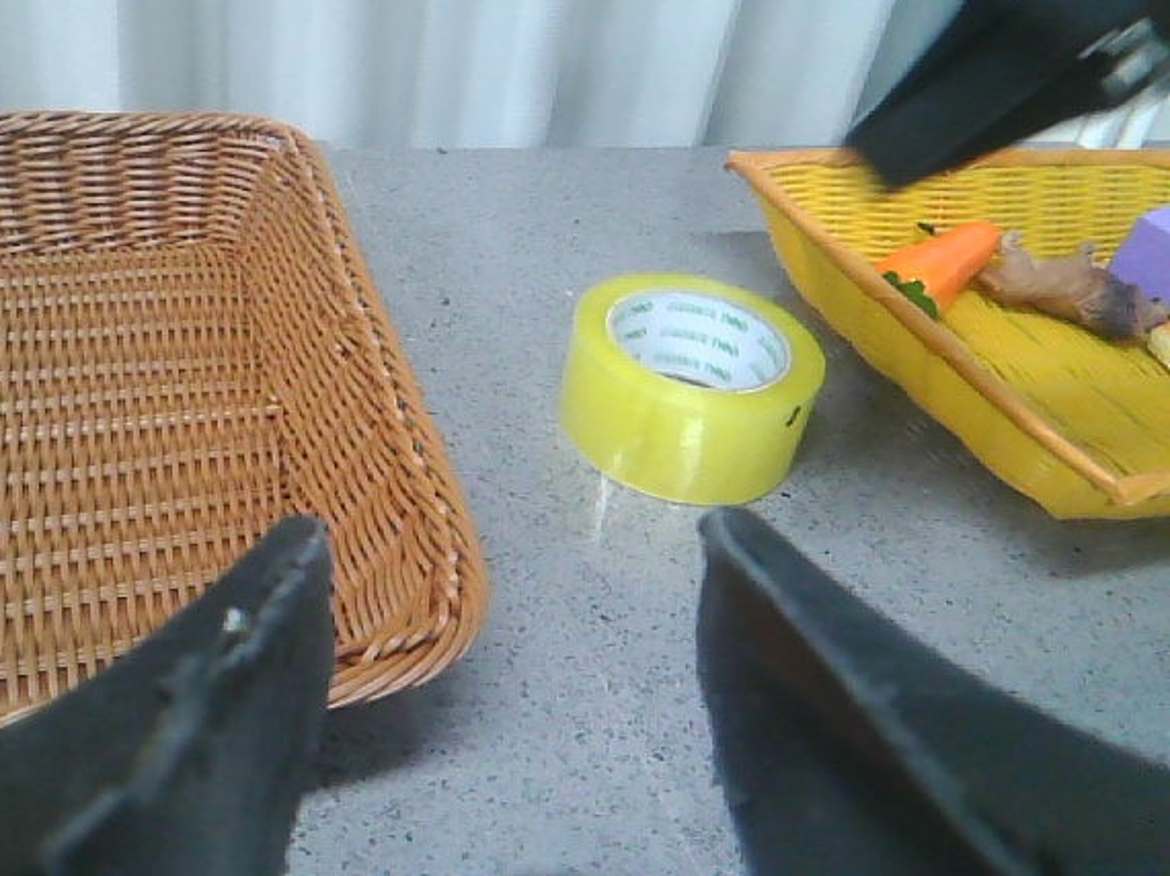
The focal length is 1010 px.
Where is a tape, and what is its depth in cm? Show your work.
Pixel: (680, 409)
Edge pixels: (569, 349), (803, 427)
Size in the image = sqrt((803 - 569)^2 + (427 - 349)^2) = 247 px
True size: about 10.2 cm
Depth = focal length * true size / size in the image = 1010 * 10.2 / 247 = 41.7 cm
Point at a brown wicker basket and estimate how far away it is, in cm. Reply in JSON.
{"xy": [128, 347], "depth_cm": 42.0}
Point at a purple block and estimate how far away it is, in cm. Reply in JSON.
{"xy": [1140, 261], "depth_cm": 59.7}
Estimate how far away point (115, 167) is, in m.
0.475
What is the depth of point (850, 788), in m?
0.070
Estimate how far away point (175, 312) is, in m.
0.444
